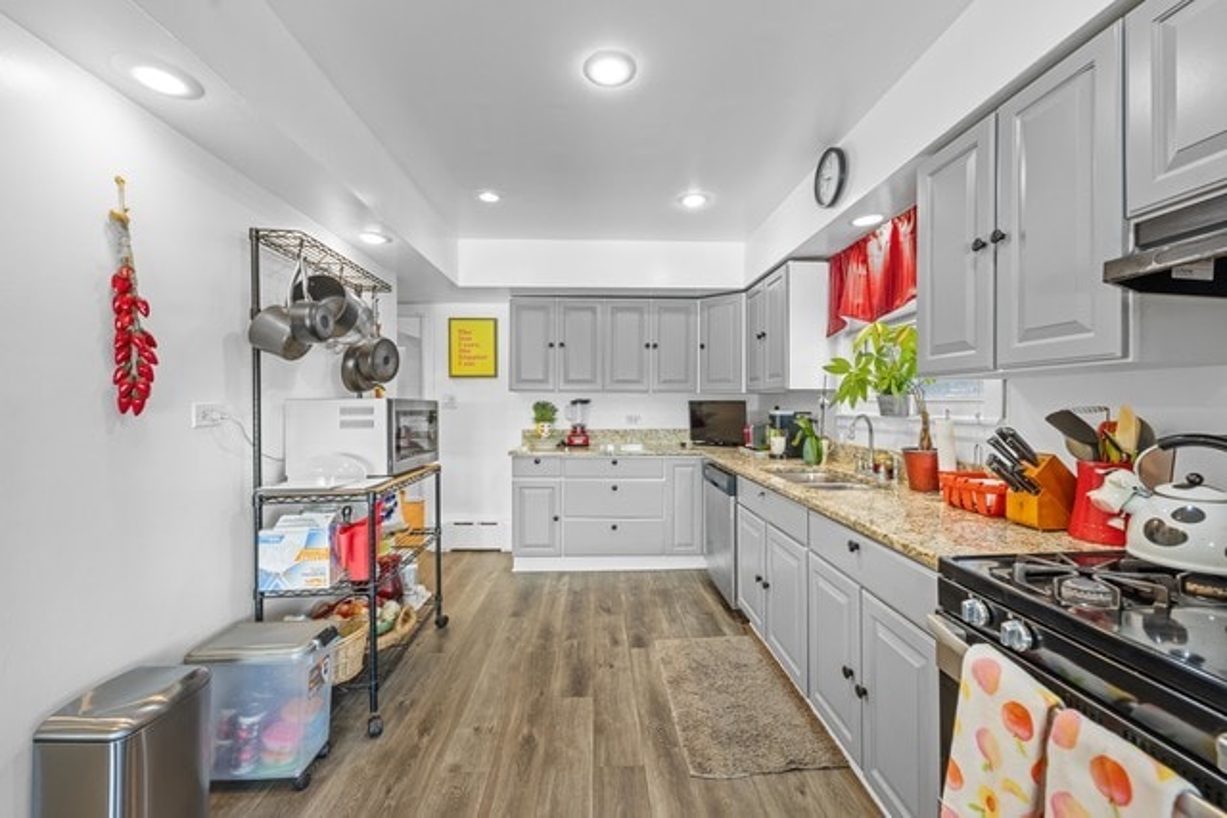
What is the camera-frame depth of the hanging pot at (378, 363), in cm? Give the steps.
Edges: (349, 349), (399, 349)
True size across the view ≈ 25.7 cm
Apparent size = 399 − 349 = 50 px
Focal length ≈ 520 px
Depth = focal length × true size / apparent size = 520 × 25.7 / 50 = 267.3 cm
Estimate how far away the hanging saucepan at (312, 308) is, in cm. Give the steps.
Edges: (299, 248), (321, 342)
True size across the view ≈ 38.1 cm
Apparent size = √((321 − 299)² + (342 − 248)²) = 97 px
Depth = focal length × true size / apparent size = 520 × 38.1 / 97 = 204.2 cm
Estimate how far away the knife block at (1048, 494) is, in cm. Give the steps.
Edges: (1042, 452), (1042, 531)
True size across the view ≈ 23.0 cm
Apparent size = 531 − 452 = 79 px
Depth = focal length × true size / apparent size = 520 × 23.0 / 79 = 151.4 cm
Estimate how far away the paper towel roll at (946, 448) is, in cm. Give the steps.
Edges: (941, 418), (949, 471)
True size across the view ≈ 21.7 cm
Apparent size = √((949 − 941)² + (471 − 418)²) = 54 px
Depth = focal length × true size / apparent size = 520 × 21.7 / 54 = 209.0 cm
